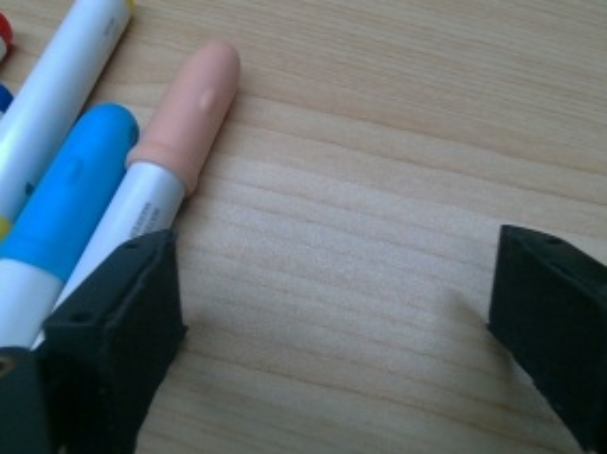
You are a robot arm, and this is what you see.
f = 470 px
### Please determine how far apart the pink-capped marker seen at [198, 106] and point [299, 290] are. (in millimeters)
around 54mm

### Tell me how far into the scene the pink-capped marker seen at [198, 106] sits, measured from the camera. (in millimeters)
around 120mm

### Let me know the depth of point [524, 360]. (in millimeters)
around 81mm

